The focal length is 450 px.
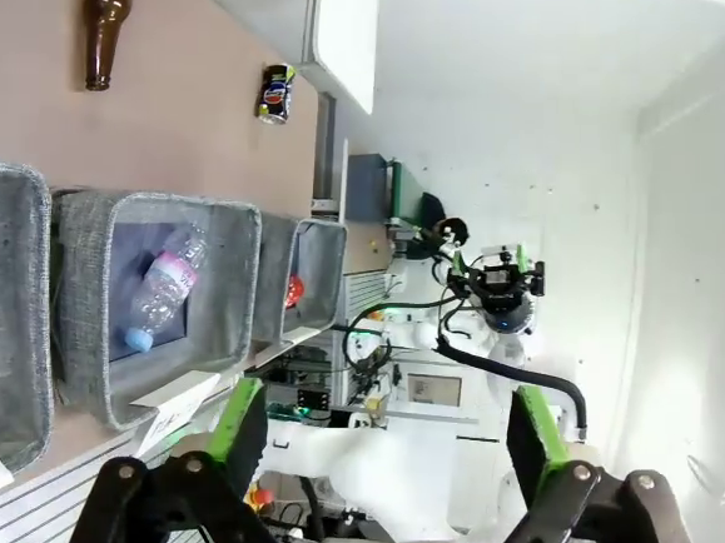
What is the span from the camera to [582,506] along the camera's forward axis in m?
0.083

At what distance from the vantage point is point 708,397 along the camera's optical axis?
6.300 feet

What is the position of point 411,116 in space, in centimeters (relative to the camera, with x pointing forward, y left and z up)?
(355.6, -39.9, 126.3)

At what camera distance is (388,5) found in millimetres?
2214

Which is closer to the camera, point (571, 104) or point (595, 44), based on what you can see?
point (595, 44)

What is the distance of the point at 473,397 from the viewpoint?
3054 millimetres

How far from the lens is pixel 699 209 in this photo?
85.64 inches

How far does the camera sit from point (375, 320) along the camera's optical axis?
2.394m

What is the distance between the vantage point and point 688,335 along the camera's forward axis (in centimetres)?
222.7

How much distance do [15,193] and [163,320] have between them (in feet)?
0.886

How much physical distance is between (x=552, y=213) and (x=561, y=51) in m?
1.291

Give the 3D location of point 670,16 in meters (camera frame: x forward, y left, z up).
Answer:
(1.658, -1.559, 1.299)

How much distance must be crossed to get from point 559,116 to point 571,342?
175.7 centimetres

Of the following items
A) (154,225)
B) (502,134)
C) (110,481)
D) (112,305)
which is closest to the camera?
(110,481)

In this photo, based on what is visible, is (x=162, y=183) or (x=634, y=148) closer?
(x=162, y=183)

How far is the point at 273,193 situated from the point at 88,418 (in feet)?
1.804

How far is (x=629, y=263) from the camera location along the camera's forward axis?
10.049ft

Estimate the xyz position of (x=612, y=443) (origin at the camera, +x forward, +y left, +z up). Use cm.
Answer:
(313.1, -204.5, -139.2)

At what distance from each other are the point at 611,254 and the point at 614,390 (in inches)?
42.20

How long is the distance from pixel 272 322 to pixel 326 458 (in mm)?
331

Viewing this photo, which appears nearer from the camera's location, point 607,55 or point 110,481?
point 110,481

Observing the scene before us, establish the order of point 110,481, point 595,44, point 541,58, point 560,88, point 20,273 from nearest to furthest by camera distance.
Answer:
point 110,481 → point 20,273 → point 595,44 → point 541,58 → point 560,88

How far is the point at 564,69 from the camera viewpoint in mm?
2566
